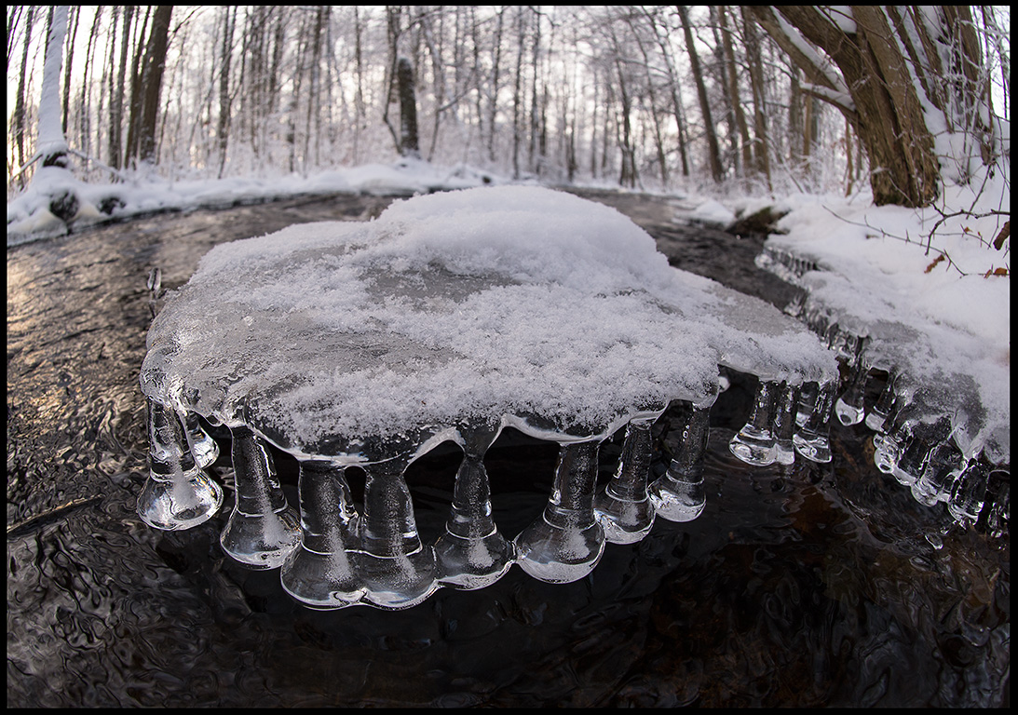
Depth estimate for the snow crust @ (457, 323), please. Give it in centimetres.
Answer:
43.3
